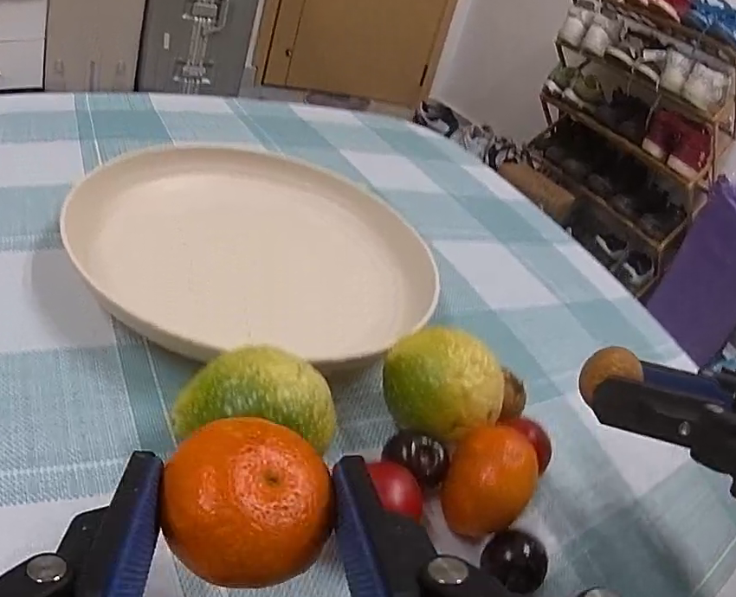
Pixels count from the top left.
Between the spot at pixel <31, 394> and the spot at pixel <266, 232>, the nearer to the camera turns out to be the spot at pixel <31, 394>.
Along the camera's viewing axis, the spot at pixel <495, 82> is 105.4 inches out.
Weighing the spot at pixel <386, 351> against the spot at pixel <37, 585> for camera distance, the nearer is the spot at pixel <37, 585>.
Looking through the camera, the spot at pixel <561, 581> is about 8.7 inches away.
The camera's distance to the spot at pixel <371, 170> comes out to 21.0 inches.
